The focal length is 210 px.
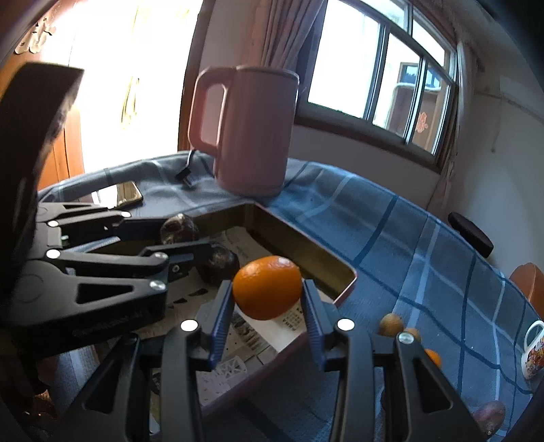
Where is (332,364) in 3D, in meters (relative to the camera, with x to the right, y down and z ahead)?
(0.024, 0.048, 0.062)

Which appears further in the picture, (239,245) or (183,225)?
(239,245)

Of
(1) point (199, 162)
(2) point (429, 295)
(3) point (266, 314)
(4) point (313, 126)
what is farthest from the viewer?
(4) point (313, 126)

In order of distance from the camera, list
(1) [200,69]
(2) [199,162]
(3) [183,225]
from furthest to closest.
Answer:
(1) [200,69] → (2) [199,162] → (3) [183,225]

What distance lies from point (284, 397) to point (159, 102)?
1.218 meters

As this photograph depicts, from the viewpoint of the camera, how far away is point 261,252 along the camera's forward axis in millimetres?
233

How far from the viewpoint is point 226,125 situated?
0.312 m

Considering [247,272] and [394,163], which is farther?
[394,163]

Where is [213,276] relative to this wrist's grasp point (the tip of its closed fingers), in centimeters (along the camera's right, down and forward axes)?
(-4.6, 0.1, 4.3)

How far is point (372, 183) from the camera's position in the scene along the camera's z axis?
373mm

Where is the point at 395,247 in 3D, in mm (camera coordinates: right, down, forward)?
(205, 23, 282)

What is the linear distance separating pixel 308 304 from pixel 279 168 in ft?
0.994

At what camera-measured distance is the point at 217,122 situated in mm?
916

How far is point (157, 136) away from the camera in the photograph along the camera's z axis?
936 millimetres

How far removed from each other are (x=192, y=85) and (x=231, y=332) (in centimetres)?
104.2

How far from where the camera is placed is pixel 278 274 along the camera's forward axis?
0.103 meters

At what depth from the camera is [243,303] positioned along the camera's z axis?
0.102 m

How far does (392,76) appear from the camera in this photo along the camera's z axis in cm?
100.8

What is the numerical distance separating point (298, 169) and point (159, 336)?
0.428m

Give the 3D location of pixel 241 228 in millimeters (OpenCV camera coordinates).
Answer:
(-29, -5, 251)

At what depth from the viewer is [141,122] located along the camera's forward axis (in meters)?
0.887

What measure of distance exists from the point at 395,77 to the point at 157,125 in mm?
1688

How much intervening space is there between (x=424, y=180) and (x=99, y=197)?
90.98 inches

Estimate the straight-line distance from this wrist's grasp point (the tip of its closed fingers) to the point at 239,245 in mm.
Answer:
113

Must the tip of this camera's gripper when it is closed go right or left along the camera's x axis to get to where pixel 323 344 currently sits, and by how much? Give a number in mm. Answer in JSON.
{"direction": "right", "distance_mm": 21}

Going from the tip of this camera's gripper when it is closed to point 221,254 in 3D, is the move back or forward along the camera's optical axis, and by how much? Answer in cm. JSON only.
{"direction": "forward", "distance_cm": 5.3}

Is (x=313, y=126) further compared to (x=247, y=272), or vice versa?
(x=313, y=126)
